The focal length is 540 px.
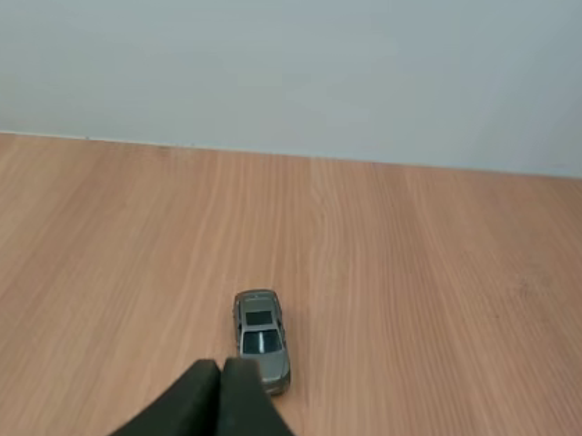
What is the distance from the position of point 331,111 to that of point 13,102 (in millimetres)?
278

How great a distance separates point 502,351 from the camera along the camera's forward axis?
305 mm

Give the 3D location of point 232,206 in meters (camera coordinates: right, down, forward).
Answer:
(-0.044, -0.009, 0.410)

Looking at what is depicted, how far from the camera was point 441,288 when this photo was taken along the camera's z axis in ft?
1.142

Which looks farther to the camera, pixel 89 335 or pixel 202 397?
pixel 89 335

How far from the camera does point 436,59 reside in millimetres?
438

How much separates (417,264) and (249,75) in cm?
20.9

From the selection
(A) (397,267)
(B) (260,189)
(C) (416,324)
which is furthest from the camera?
(B) (260,189)

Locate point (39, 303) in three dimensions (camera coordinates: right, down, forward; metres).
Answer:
(-0.147, 0.050, 0.309)

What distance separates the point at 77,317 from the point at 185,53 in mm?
238

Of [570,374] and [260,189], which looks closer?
[570,374]

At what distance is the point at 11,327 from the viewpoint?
0.959 ft

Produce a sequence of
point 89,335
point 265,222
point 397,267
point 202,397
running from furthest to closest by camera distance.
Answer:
1. point 265,222
2. point 397,267
3. point 89,335
4. point 202,397

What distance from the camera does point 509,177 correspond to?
0.483 meters

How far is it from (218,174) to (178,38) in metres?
0.113

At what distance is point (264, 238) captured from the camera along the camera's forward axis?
379 millimetres

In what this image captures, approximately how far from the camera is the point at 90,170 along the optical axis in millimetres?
440

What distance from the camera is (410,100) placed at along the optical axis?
0.458 metres

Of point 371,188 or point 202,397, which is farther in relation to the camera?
point 371,188

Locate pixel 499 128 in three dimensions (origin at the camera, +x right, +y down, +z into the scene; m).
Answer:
(0.180, -0.077, 0.469)

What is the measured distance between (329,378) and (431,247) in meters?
0.146

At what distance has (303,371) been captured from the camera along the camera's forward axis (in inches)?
11.13

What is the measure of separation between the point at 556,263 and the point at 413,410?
183 mm
